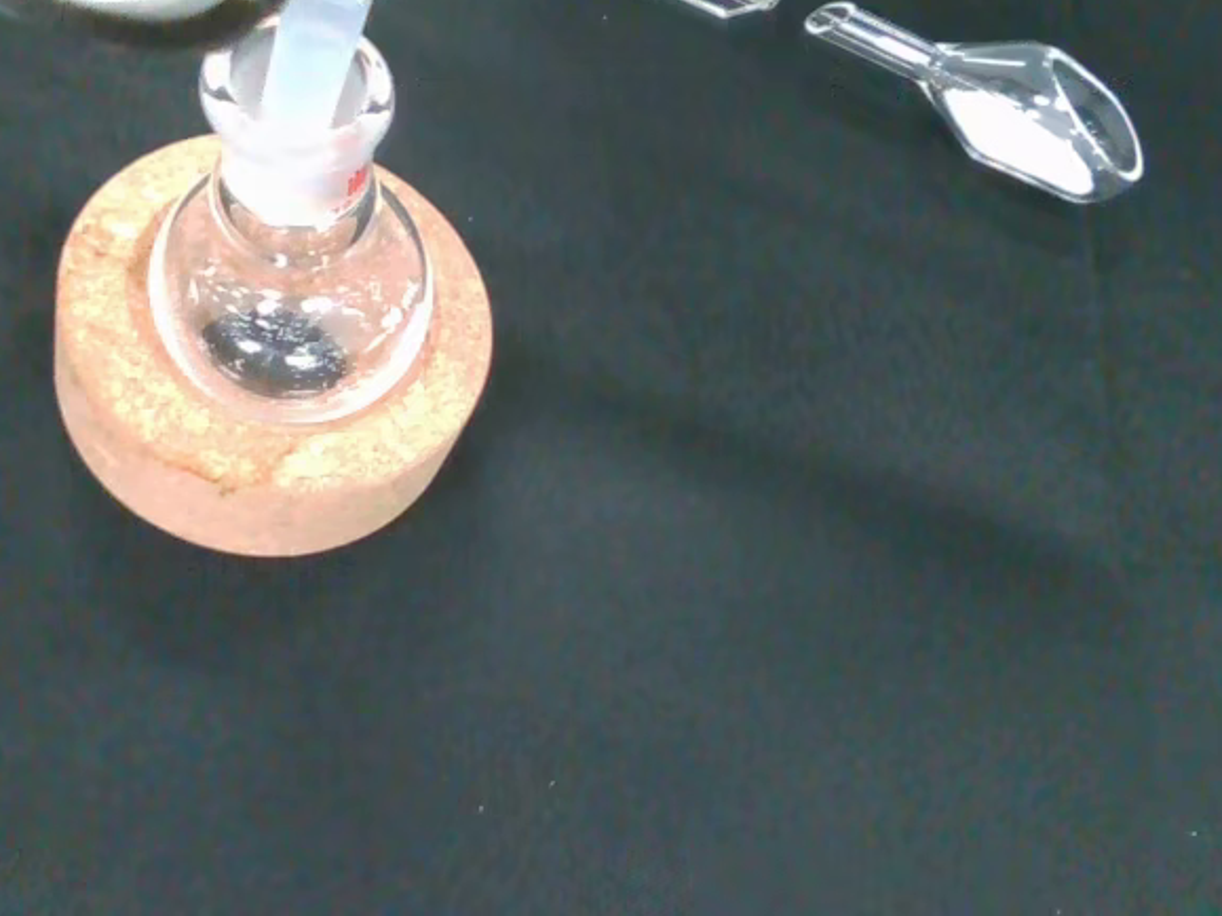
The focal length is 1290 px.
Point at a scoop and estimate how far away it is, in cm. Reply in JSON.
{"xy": [1026, 108], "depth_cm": 37.2}
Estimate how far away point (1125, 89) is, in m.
0.418
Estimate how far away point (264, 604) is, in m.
0.240
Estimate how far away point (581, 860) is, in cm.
23.9
